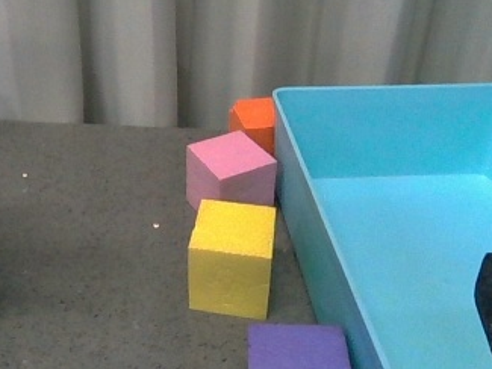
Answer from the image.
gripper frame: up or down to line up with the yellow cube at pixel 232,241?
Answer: down
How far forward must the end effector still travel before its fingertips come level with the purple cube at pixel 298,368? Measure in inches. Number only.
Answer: 6.1
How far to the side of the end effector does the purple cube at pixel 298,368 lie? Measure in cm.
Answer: right: 6.7
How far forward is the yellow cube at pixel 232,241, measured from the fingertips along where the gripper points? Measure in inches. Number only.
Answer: 10.4
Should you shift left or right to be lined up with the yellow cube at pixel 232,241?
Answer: right
